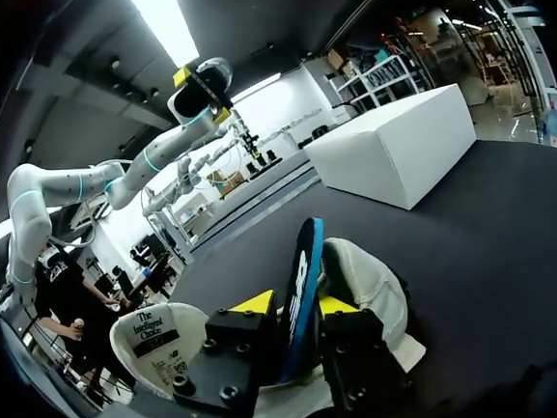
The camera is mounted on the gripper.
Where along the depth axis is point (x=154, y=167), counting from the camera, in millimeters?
The depth is 539 mm.
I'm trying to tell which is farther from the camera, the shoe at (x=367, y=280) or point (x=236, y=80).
point (x=236, y=80)
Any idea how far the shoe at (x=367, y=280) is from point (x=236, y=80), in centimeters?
Somewhere around 512.0 cm.
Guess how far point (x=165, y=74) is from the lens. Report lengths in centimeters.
It's about 268.4 cm away.
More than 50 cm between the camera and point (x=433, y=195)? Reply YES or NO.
NO.
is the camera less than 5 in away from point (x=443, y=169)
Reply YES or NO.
NO.
